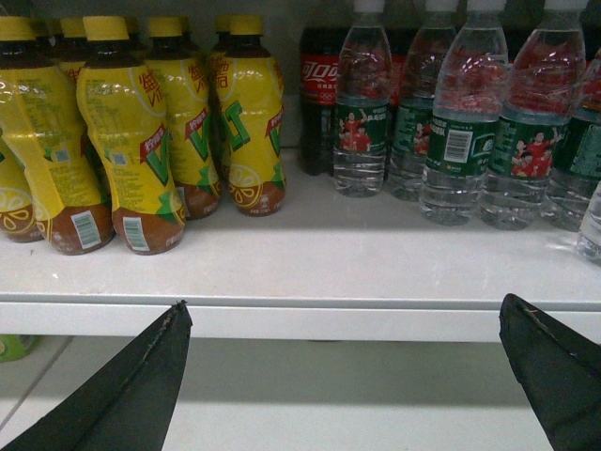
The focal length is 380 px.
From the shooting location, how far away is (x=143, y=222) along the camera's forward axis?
344 mm

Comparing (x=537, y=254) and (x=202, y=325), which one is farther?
(x=537, y=254)

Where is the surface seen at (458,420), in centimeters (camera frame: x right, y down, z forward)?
(19.9, 24.6, 49.4)

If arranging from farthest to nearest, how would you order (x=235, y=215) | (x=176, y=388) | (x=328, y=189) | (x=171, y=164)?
(x=328, y=189) → (x=235, y=215) → (x=171, y=164) → (x=176, y=388)

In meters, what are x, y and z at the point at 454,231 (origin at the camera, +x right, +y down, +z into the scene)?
(0.160, -0.004, 0.411)

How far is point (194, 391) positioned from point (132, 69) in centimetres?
42.6

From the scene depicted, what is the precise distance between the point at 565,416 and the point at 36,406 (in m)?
0.636

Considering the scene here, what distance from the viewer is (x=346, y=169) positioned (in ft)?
1.537

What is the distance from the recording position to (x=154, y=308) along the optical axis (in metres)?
0.314

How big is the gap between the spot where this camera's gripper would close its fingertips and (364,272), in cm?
25.3

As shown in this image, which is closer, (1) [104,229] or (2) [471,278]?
(2) [471,278]

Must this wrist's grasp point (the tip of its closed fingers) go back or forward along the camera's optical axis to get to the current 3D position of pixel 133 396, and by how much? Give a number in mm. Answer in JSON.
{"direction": "back", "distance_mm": 29}

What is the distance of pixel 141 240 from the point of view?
0.353 m

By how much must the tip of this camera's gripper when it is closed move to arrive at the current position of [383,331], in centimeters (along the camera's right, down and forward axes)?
(5.5, 5.9, 21.6)

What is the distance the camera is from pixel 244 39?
359mm

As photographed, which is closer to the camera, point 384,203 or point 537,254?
point 537,254

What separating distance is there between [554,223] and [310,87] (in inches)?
12.96

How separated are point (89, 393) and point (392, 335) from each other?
0.919ft

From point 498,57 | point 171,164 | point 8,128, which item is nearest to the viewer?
point 8,128

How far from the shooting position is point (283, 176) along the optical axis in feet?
1.429

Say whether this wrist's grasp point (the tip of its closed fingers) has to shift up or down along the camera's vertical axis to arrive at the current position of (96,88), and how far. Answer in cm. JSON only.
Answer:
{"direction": "up", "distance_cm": 13.5}

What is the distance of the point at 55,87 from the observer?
0.303m

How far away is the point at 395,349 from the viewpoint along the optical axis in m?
0.594

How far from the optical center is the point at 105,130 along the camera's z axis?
11.84 inches

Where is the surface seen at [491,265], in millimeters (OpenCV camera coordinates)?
(175, 29, 357)

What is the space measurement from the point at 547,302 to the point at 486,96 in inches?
7.62

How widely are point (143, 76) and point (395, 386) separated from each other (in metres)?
0.494
